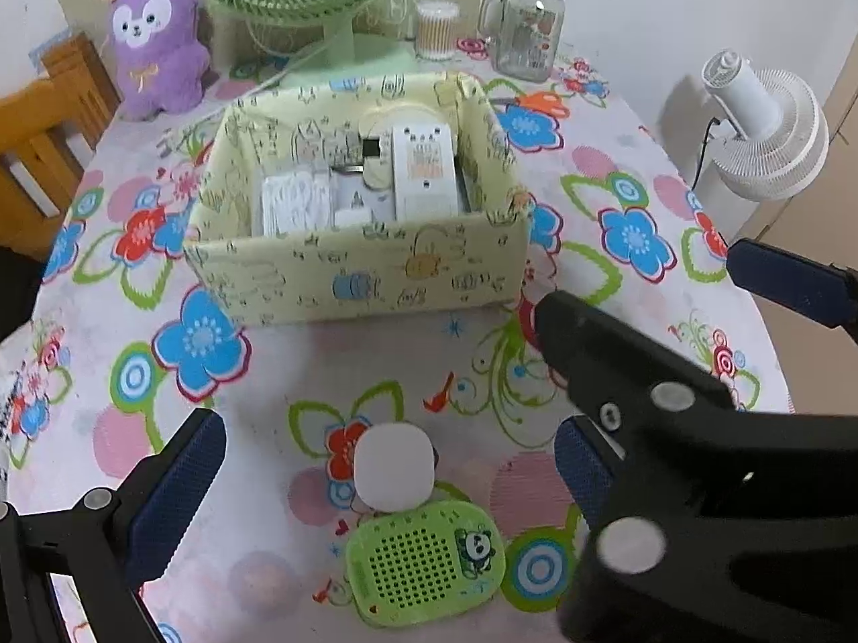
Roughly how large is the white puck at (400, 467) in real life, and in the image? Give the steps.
Actual size ≈ 4.7 cm
Edges: (353, 469), (435, 466)
Size in the image = √((435 - 353)² + (469 - 466)²) = 82 px
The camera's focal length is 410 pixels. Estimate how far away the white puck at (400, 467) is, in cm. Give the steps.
Distance from the camera = focal length · actual size / size in the image = 410 · 4.7 / 82 = 23.5 cm
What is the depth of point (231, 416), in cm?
25.7
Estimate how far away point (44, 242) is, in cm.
65.8
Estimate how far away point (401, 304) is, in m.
0.269
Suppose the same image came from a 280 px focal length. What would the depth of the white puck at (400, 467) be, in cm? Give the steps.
Distance from the camera = focal length · actual size / size in the image = 280 · 4.7 / 82 = 16.0 cm
